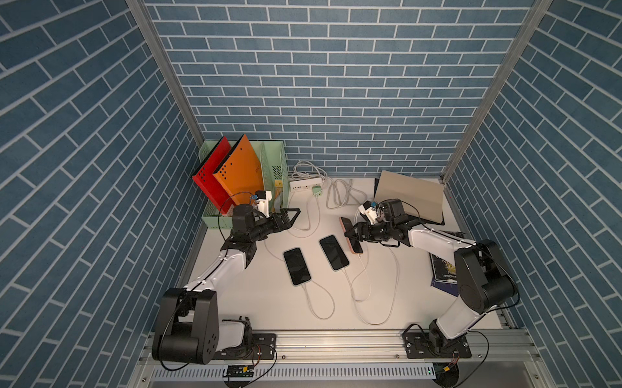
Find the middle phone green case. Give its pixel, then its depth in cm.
(329, 244), 99.8 cm
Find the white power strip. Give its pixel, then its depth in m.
(304, 187), 1.148 m
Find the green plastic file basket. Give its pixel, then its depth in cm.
(271, 156), 104.0 cm
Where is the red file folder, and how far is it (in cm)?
(204, 175), 84.4 cm
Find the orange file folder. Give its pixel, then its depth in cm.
(239, 177), 98.9 cm
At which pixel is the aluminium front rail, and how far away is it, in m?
(486, 345), 0.678 m
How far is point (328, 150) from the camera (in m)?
1.144
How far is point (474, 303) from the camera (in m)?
0.486
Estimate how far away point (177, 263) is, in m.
0.932
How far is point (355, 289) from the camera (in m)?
0.873
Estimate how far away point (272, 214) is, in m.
0.744
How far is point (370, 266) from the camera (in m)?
0.938
